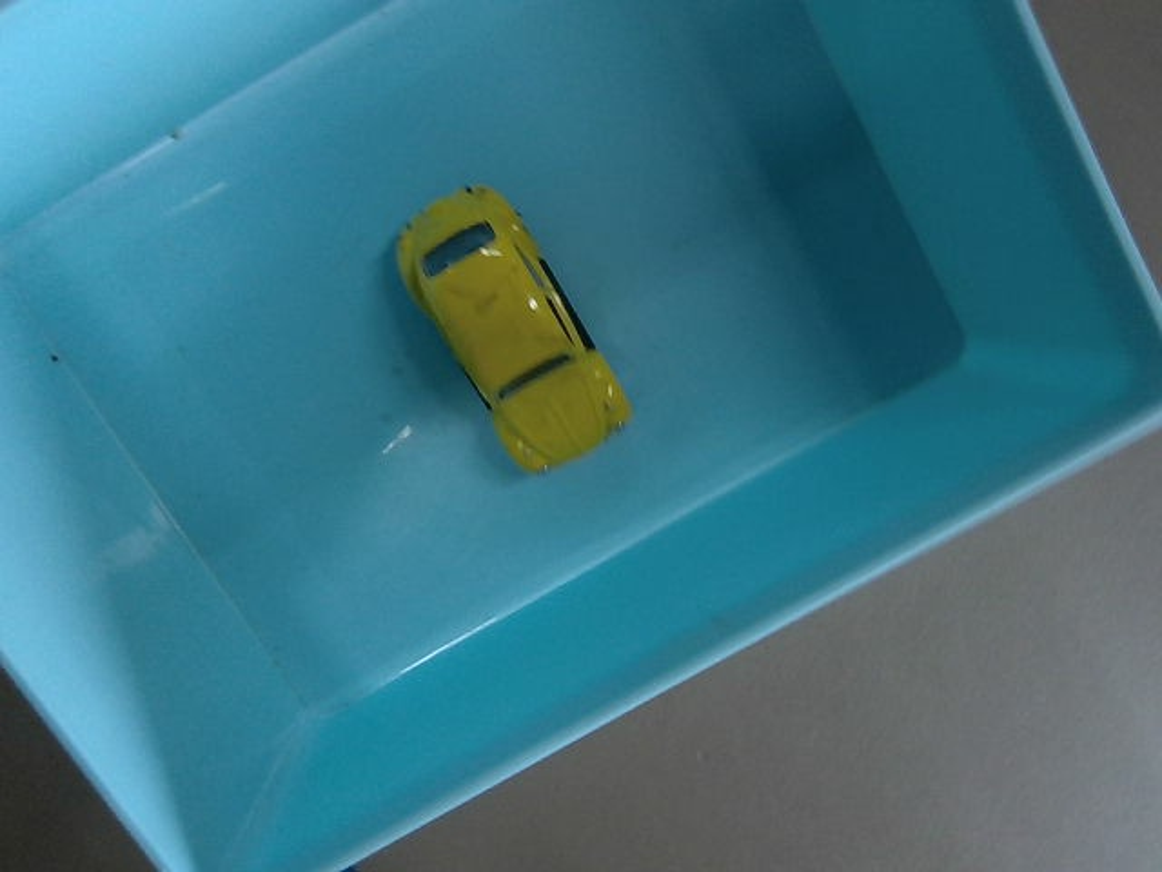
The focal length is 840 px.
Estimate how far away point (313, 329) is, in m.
0.315
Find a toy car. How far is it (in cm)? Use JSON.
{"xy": [474, 267], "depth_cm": 27.6}
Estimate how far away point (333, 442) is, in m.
0.321
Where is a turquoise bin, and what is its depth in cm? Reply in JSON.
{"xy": [300, 616], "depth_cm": 33.1}
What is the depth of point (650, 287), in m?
0.315
